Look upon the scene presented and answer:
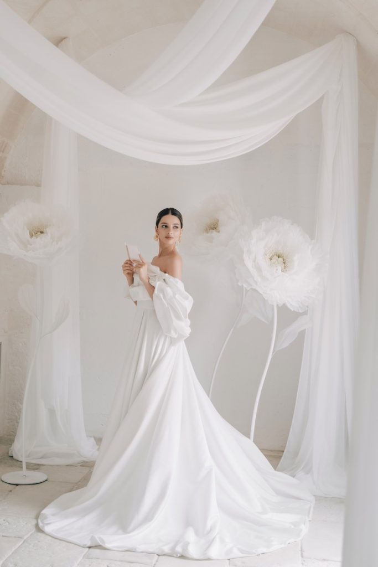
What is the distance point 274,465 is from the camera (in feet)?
16.1

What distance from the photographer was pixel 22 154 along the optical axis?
18.4 ft

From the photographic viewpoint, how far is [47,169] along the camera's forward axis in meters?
4.93

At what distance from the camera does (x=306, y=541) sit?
3514 millimetres

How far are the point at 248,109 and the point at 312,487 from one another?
2587 millimetres

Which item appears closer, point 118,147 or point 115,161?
point 118,147

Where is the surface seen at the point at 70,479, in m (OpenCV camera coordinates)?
(-0.86, 1.43, 4.46)

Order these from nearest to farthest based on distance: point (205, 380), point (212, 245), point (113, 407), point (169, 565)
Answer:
point (169, 565)
point (113, 407)
point (212, 245)
point (205, 380)

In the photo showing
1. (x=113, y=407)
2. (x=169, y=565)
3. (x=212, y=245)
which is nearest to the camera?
(x=169, y=565)

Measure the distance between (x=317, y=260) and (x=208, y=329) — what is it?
5.35 feet

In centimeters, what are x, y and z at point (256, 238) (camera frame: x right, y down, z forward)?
(44, -29, 399)

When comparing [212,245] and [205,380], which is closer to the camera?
[212,245]

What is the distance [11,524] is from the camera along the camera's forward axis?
355 centimetres

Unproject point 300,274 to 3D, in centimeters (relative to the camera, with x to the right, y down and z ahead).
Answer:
(72, -6, 394)

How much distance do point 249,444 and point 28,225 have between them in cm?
216

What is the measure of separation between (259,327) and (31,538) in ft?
8.79

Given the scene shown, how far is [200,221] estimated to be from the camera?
4.64 meters

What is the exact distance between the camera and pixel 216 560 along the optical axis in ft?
10.5

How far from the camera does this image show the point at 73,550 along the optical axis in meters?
3.21

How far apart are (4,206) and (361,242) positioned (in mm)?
3177

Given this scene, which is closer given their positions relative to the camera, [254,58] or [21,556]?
[21,556]

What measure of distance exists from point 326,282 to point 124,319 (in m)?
2.01

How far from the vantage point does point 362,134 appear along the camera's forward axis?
16.8ft
